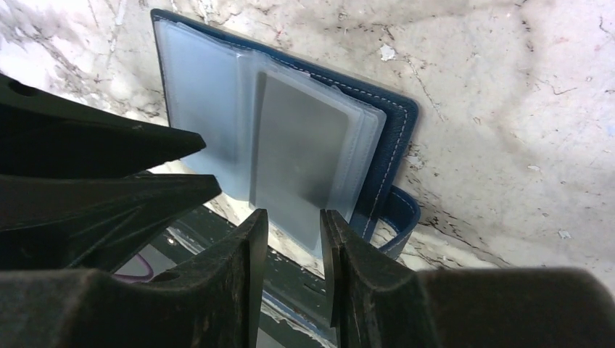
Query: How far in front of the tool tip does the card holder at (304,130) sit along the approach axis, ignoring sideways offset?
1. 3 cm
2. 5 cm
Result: 1
